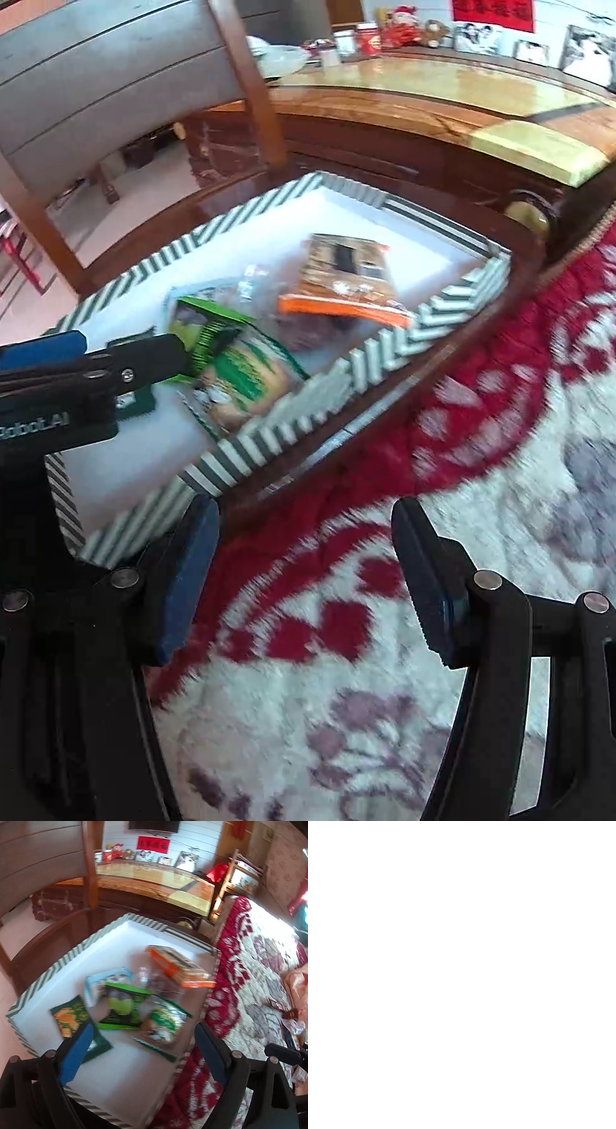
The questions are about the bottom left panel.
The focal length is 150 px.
sensor-to-tray located at <69, 960> distance - 21.3 cm.
straight-line distance the snacks located at <135, 1001> to the tray located at <69, 960> - 13.7 cm.
farther object (the spot at pixel <30, 918> | the spot at pixel <92, 1077>) - The spot at pixel <30, 918>.
direct distance the spot at pixel <92, 1077>–the spot at pixel <141, 957> - 21.7 cm.
more remote of the spot at pixel <141, 957> and the snacks located at <135, 1001> - The spot at pixel <141, 957>.
